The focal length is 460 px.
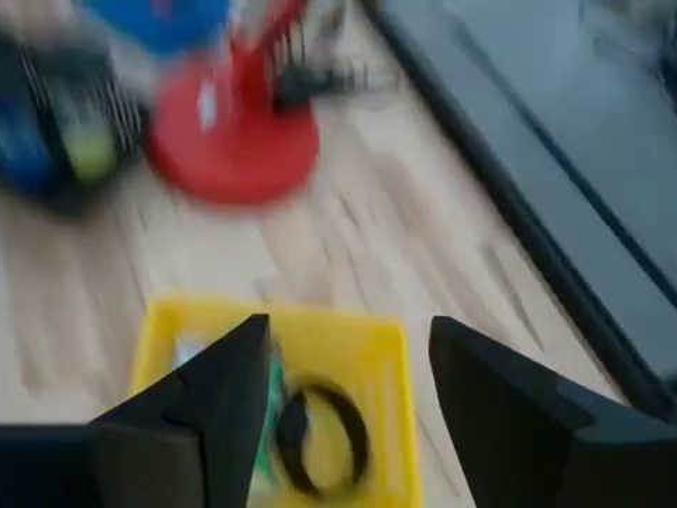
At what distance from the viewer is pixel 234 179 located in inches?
13.29

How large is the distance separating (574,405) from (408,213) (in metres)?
0.345

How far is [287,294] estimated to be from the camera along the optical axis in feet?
1.092

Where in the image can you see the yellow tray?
[278, 370]

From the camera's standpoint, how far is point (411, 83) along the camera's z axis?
1.614ft

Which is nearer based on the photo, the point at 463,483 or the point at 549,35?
the point at 463,483

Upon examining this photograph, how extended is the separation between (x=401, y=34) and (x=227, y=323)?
1.298 ft

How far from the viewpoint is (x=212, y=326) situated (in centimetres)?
27.6

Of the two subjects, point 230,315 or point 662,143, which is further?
point 662,143

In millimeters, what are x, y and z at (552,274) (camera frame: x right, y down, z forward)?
(187, 18, 415)

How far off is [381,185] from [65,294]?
0.263m

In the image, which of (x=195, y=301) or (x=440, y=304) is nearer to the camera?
(x=195, y=301)

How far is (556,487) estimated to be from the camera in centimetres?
6.3

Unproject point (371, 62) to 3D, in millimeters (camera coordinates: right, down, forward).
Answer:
(34, -201, 486)

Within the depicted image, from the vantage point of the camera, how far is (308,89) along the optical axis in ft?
1.248

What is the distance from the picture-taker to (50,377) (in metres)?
0.258

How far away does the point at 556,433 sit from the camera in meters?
0.063

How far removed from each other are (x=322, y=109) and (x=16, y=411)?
33.7cm
